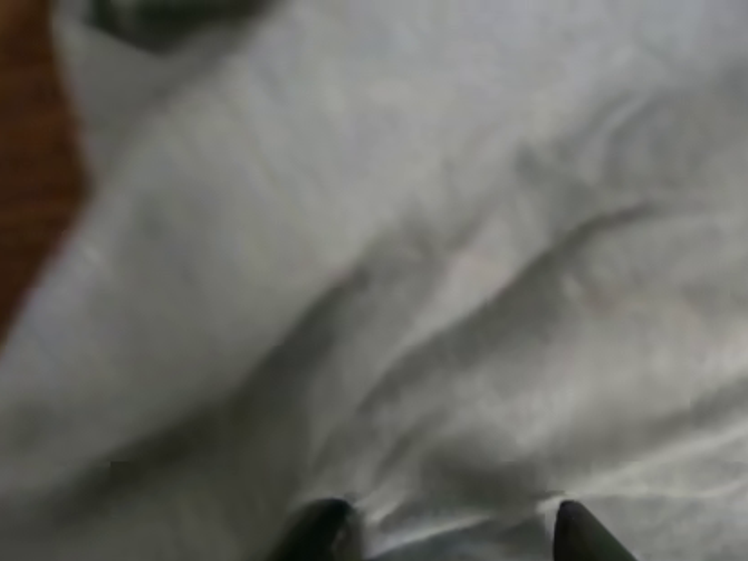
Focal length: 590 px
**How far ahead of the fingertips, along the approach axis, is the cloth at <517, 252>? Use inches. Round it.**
About 1 inch along the axis.

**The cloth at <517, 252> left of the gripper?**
no

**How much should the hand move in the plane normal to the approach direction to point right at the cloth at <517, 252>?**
It's 0.4 inches to the right and 1.5 inches up.

